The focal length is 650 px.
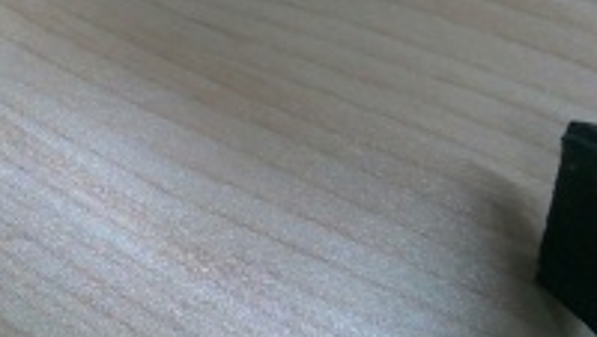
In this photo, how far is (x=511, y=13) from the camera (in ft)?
0.403

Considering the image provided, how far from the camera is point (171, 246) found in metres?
0.098

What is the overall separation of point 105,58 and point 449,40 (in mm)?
60

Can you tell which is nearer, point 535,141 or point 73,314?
point 73,314

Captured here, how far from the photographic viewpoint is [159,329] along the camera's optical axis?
9.4cm

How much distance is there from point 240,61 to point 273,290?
0.127 ft

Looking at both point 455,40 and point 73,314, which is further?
point 455,40

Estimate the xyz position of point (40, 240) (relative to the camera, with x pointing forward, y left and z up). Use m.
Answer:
(0.095, 0.039, -0.011)

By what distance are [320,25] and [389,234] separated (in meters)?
0.038

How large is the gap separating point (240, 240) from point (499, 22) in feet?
0.203

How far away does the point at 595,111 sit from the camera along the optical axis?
11.8 cm

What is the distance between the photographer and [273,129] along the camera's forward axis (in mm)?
107

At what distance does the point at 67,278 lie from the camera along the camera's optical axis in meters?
0.094

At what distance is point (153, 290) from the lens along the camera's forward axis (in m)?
0.095

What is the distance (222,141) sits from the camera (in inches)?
4.14

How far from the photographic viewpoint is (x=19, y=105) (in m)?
0.102

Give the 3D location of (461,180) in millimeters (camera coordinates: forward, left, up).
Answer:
(110, -25, -2)

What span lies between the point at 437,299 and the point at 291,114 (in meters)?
0.035

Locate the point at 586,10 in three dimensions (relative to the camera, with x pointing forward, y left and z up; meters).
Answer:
(0.126, -0.051, 0.029)
